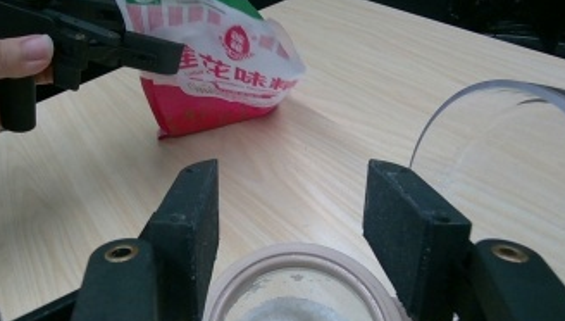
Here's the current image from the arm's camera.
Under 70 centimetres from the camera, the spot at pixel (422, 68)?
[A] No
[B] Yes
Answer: B
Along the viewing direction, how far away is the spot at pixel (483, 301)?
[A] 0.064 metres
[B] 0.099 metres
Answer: A
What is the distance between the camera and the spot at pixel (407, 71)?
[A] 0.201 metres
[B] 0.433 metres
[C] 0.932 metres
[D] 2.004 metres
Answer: B
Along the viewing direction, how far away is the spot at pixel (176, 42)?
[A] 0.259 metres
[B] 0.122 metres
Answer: A
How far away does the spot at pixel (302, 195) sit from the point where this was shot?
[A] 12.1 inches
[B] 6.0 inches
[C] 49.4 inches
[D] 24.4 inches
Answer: A
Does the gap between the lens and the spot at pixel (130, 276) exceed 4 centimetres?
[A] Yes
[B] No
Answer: A
